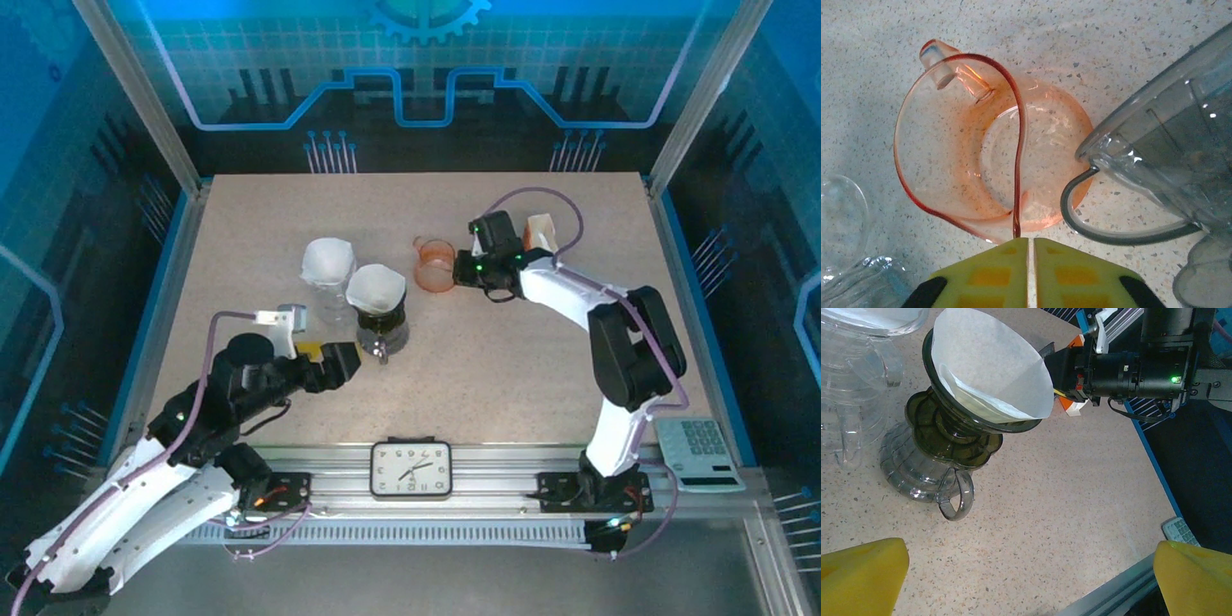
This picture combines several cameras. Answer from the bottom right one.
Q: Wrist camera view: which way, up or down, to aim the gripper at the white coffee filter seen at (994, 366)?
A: up
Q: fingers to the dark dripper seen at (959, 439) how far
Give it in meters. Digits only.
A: 0.169
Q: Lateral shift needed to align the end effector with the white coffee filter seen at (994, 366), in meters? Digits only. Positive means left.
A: 0.033
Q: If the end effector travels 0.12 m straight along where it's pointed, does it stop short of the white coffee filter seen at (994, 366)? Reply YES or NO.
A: YES
